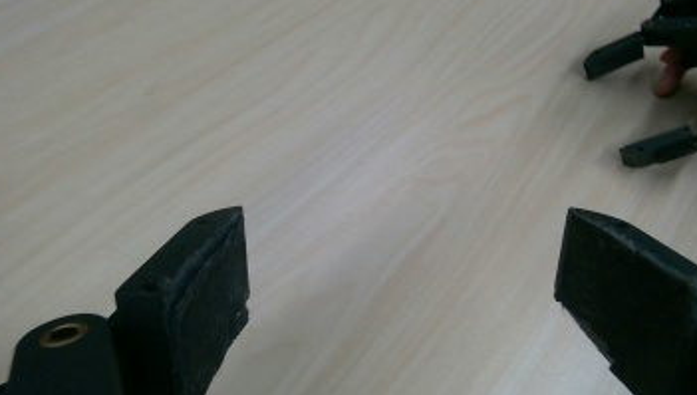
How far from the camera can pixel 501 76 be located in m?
0.326

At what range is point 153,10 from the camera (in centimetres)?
32.3

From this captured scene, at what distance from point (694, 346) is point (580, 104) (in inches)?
11.76

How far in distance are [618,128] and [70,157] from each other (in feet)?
1.208

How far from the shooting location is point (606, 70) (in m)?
0.325

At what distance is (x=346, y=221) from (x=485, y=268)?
0.281 feet

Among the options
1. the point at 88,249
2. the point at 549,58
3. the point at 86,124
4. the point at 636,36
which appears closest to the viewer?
the point at 88,249

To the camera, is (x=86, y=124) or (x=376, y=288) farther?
(x=86, y=124)

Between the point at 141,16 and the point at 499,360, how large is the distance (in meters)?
0.330

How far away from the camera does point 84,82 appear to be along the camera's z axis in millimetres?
286

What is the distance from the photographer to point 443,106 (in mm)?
306

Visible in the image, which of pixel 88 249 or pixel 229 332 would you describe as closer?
pixel 229 332

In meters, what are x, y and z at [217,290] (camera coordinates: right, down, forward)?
(-0.024, 0.017, 0.081)

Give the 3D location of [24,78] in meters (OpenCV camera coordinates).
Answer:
(-0.206, -0.076, 0.283)

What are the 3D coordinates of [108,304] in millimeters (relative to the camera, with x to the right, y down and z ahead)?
(-121, 54, 220)

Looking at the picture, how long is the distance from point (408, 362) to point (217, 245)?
0.166 meters

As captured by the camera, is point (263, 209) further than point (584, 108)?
No

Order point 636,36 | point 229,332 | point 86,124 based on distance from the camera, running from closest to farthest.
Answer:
point 229,332 → point 86,124 → point 636,36

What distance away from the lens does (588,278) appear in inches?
3.37

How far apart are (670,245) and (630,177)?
2.03 inches

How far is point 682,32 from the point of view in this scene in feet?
0.937

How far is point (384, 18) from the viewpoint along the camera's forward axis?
0.345 m

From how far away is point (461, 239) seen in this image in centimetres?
25.5
